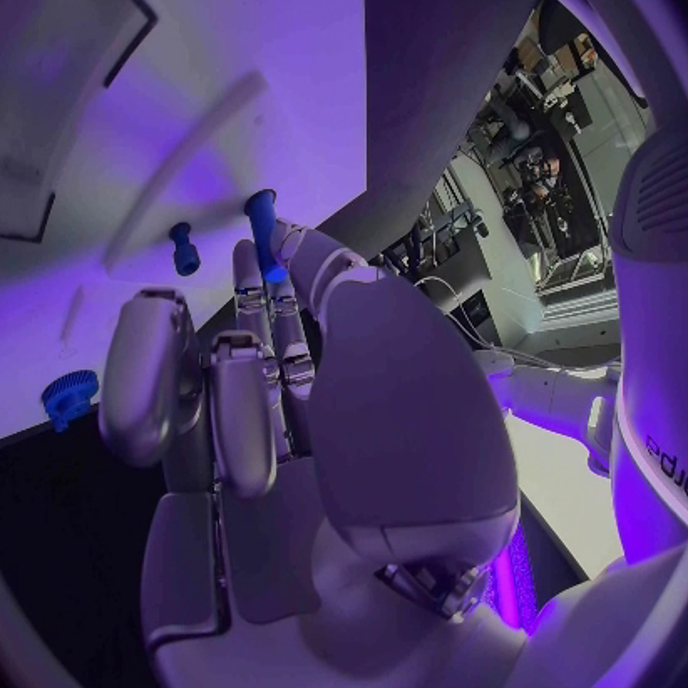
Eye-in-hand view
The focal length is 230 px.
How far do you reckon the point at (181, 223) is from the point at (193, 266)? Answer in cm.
2.0 cm.
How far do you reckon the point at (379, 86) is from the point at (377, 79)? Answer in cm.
0.6 cm.
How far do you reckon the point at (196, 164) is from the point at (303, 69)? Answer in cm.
5.8 cm.
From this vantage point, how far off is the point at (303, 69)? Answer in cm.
6.7 cm.
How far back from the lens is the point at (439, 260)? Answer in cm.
134.8 cm.
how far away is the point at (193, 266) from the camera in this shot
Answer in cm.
9.7 cm.
